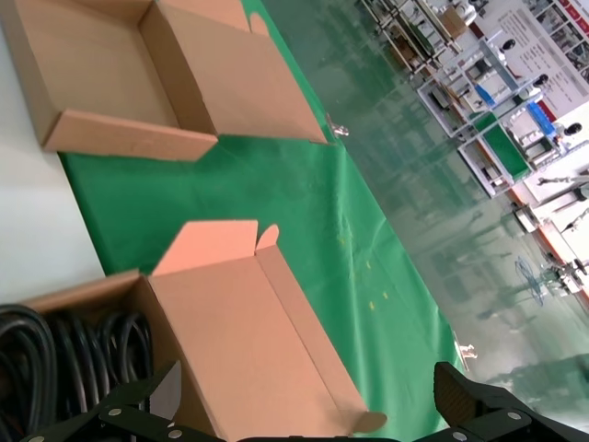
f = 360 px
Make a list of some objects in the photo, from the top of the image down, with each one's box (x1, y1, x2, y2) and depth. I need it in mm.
- brown cardboard box: [0, 0, 326, 159]; 481 mm
- metal frame cart: [361, 0, 462, 76]; 4961 mm
- brown cardboard box: [440, 6, 468, 39]; 4494 mm
- metal frame cart: [417, 33, 535, 138]; 4697 mm
- brown cardboard box: [390, 37, 417, 66]; 4962 mm
- metal frame cart: [458, 100, 587, 198]; 4283 mm
- brown cardboard box: [29, 221, 386, 442]; 340 mm
- black coiled cable: [0, 305, 153, 442]; 224 mm

